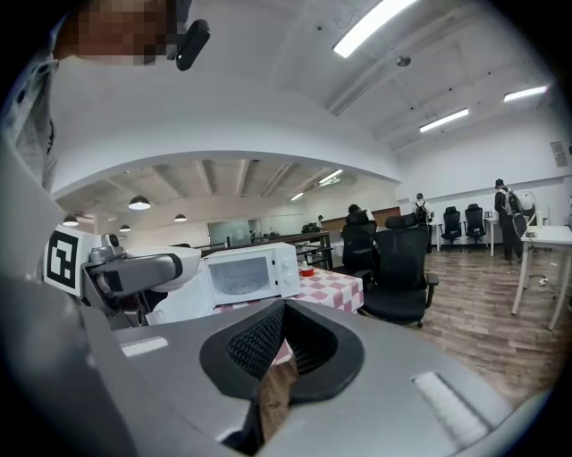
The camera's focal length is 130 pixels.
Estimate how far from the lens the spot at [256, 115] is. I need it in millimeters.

1550 mm

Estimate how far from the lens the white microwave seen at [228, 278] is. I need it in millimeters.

768 mm

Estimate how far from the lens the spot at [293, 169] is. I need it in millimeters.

4737 mm

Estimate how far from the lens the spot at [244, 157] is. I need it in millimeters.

1609 mm

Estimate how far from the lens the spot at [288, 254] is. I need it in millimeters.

611 mm

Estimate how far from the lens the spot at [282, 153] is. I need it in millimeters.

1683 mm

